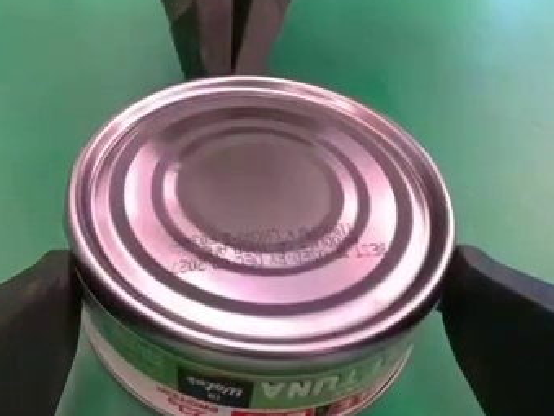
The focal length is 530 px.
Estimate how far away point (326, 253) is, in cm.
9.6
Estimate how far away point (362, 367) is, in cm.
8.9
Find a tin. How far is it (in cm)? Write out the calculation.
Pixel: (258, 265)
Edges: (77, 258), (450, 258)
Apparent span = 450 - 77 = 373 px
True span ≈ 6.7 cm
Depth = focal length * true span / apparent span = 530 * 6.7 / 373 = 9.5 cm
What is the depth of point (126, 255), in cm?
9.5
